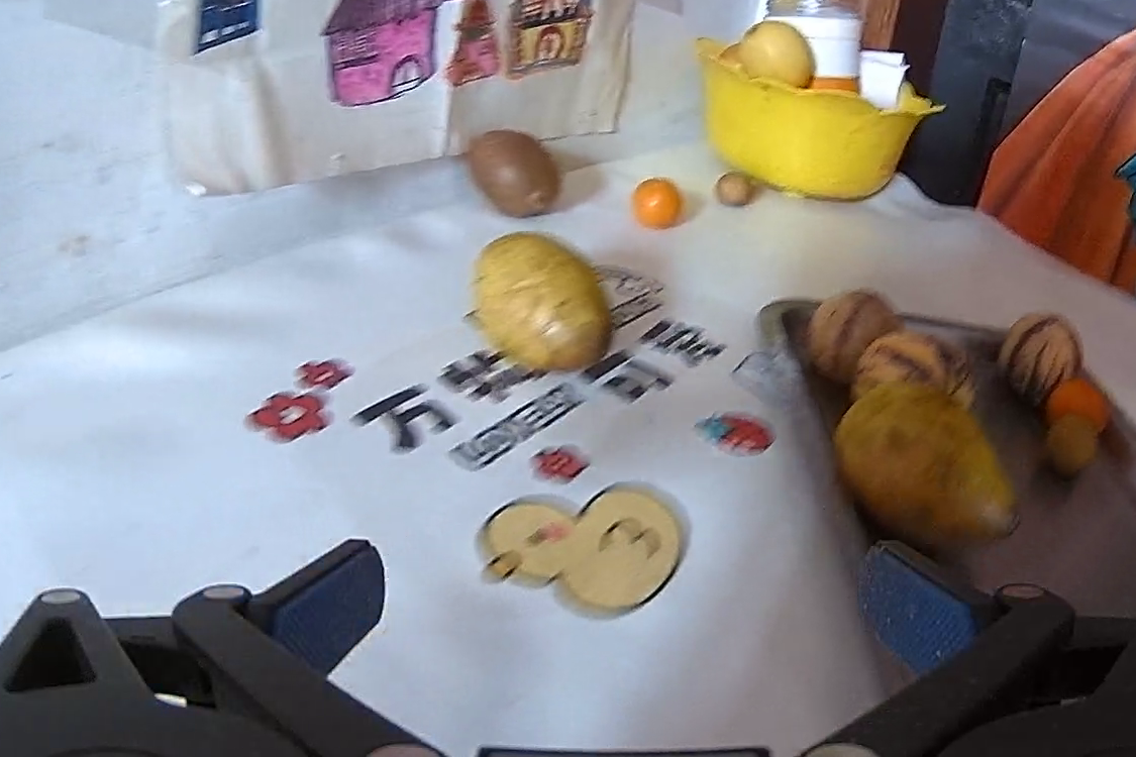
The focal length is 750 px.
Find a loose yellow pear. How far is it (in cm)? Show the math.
Location: (542, 313)
Edges: (542, 233), (542, 372)
Size in the image = 372 - 233 = 139 px
Actual size ≈ 5.9 cm
Depth = focal length * actual size / size in the image = 750 * 5.9 / 139 = 31.8 cm
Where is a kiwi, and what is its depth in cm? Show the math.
Location: (515, 172)
Edges: (486, 196), (542, 146)
Size in the image = sqrt((542 - 486)^2 + (196 - 146)^2) = 75 px
Actual size ≈ 4.7 cm
Depth = focal length * actual size / size in the image = 750 * 4.7 / 75 = 47.0 cm
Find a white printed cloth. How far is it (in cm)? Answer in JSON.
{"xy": [111, 434], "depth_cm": 23.8}
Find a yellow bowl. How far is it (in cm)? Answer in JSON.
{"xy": [808, 141], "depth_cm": 55.0}
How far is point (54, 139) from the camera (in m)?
0.252
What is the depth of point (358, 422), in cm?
27.6
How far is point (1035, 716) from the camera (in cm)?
6.1
